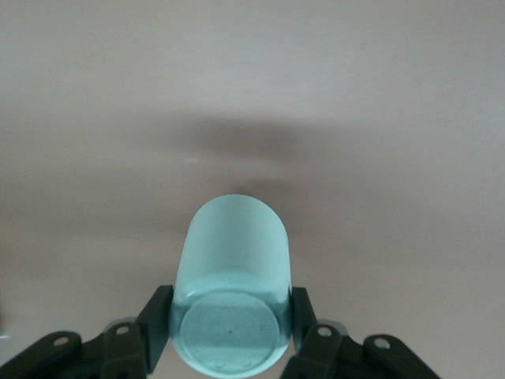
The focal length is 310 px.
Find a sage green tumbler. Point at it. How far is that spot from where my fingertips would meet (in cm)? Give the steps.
Where the fingertips would meet: at (234, 302), depth: about 16.4 cm
Sage green tumbler: at (230, 312), depth: about 13.1 cm
Ahead = object depth - fingertip depth = 13.1 - 16.4 = -3.3 cm
Right of the fingertips: about 0.1 cm
Down from the fingertips: about -0.8 cm
Distance = sqrt(ahead^2 + right^2 + down^2) = sqrt((-3.3)^2 + 0.1^2 + (-0.8)^2) = 3.4 cm
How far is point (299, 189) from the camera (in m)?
0.32
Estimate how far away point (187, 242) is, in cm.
17.9
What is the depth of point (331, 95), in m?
0.29
